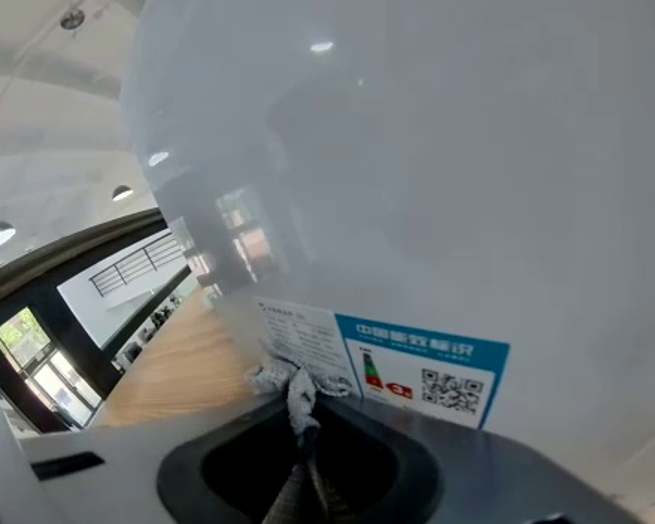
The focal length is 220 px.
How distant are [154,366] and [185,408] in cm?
14.9

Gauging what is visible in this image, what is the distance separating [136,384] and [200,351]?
121mm

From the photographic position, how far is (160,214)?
63.0cm

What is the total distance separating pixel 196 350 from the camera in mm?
290

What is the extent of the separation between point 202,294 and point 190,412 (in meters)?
0.367

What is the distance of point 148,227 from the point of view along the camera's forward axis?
22.30 inches

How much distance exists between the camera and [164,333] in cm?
37.2

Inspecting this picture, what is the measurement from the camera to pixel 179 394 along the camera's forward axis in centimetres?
21.0

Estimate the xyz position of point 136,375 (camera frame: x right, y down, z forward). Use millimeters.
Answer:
(-306, 178, 264)

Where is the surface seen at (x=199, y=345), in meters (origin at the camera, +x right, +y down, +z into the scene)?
(-0.196, 0.126, 0.300)

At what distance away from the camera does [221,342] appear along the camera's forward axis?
0.957ft

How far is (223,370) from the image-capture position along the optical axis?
0.769ft

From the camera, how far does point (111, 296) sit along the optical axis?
529.0cm

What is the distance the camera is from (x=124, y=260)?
212.20 inches

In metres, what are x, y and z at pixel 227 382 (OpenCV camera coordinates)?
(-0.109, 0.132, 0.213)
